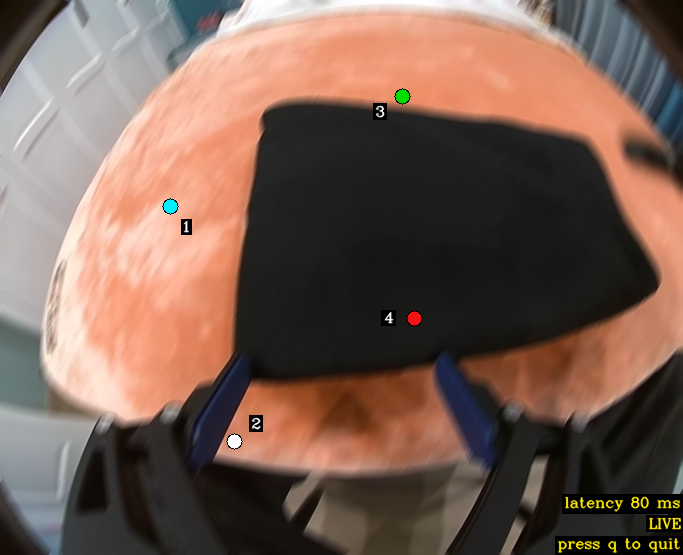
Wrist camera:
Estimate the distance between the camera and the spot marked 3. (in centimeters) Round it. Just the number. 27
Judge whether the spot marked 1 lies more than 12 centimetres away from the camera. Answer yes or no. yes
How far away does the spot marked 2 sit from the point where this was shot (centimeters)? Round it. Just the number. 15
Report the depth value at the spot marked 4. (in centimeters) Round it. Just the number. 13
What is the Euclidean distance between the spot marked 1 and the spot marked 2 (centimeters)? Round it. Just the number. 24
